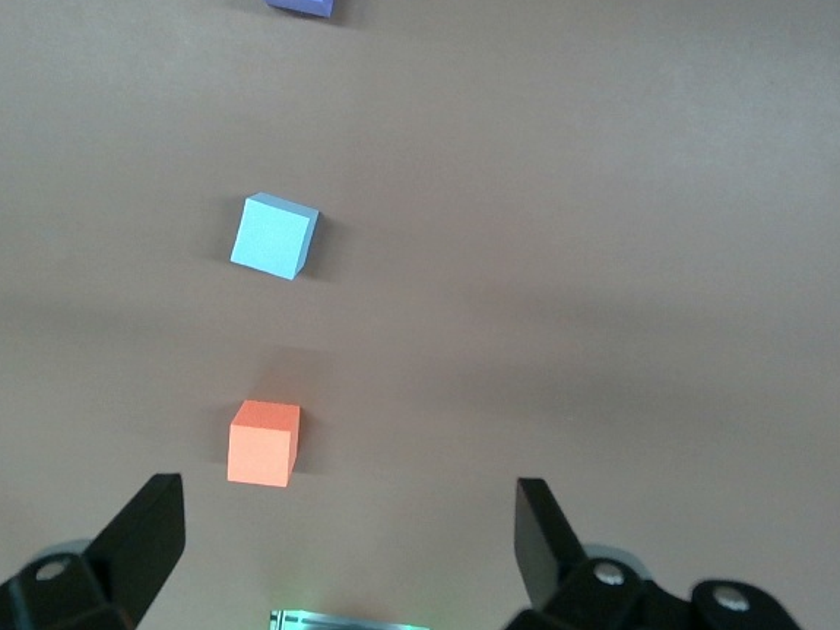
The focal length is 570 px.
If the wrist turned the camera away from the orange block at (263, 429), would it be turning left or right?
right
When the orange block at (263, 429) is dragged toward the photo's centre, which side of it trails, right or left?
left
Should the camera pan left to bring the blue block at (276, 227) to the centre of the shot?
yes
